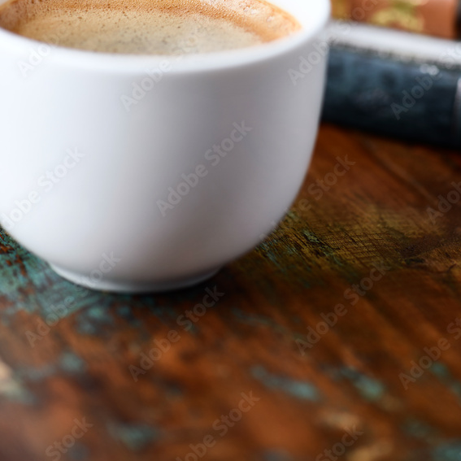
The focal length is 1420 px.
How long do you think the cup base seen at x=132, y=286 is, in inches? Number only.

1.5

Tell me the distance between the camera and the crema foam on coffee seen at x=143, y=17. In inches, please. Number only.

13.2

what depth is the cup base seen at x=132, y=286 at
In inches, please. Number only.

12.6

